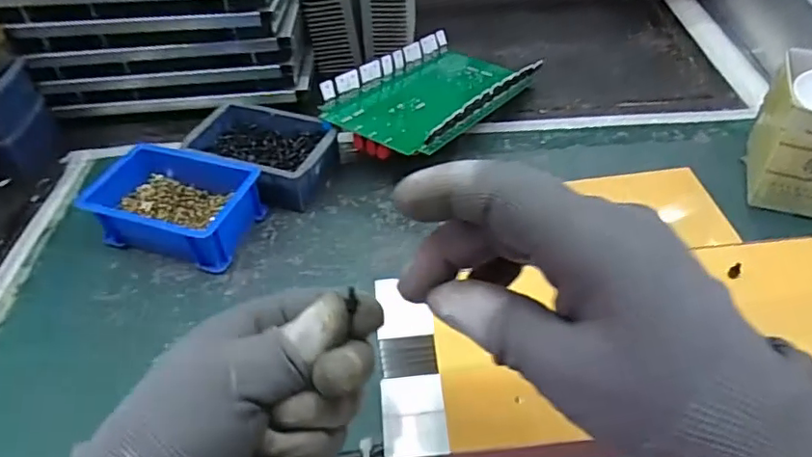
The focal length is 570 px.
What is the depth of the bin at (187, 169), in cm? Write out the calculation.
Edge pixels: (93, 181), (253, 224)
True size ≈ 16.0 cm
Apparent size = √((253 - 93)² + (224 - 181)²) = 166 px
Distance = focal length × true size / apparent size = 570 × 16.0 / 166 = 54.9 cm
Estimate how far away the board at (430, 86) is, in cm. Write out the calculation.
Edge pixels: (352, 146), (543, 60)
True size ≈ 23.8 cm
Apparent size = √((543 - 352)² + (146 - 60)²) = 209 px
Distance = focal length × true size / apparent size = 570 × 23.8 / 209 = 64.9 cm
